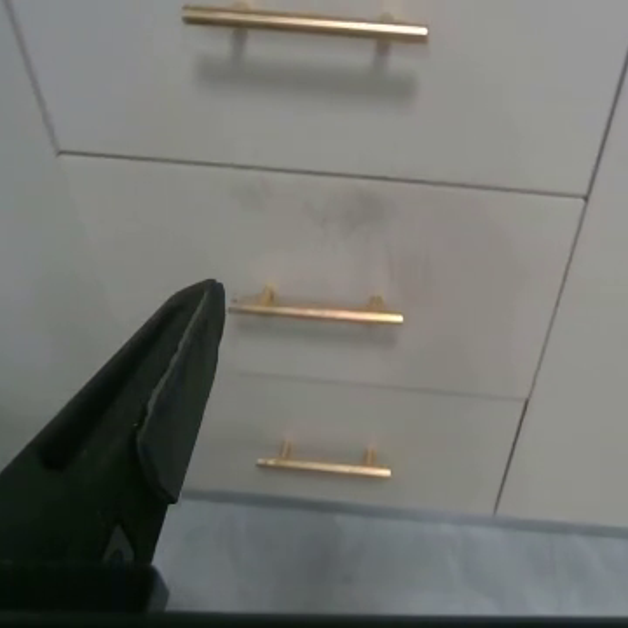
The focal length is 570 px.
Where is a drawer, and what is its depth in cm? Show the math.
Location: (477, 107)
Endpoints: (44, 97), (611, 97)
Apparent size = 611 − 44 = 567 px
Physical size ≈ 39.7 cm
Depth = focal length × physical size ÷ apparent size = 570 × 39.7 ÷ 567 = 39.9 cm
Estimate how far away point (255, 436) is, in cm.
68.1
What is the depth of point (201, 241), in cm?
48.3
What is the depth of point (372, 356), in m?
0.57
